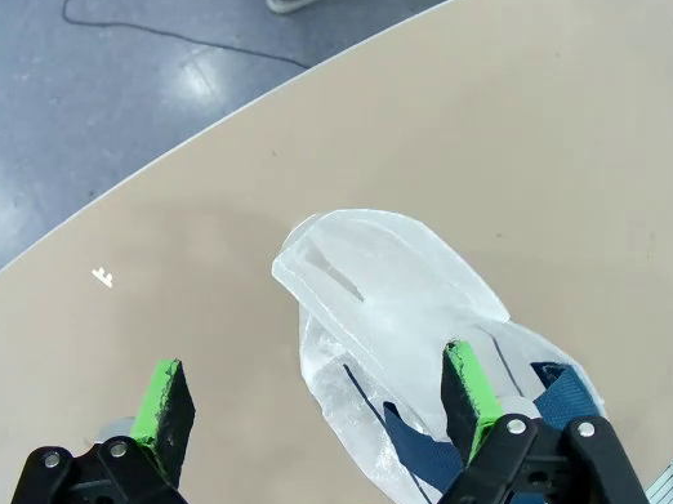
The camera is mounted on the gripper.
**Can you tell how far the spot at (562,480) is from the camera? Answer in a sentence.**
I'd estimate 9 cm.

**Give me the range from the camera to the spot at (80,53). Answer in a sentence.**
The camera is 115 cm from the spot at (80,53).

**Tell me how far into the scene the spot at (469,255) sits, measured from the camera. Tell me briefly.**
38 cm or so.

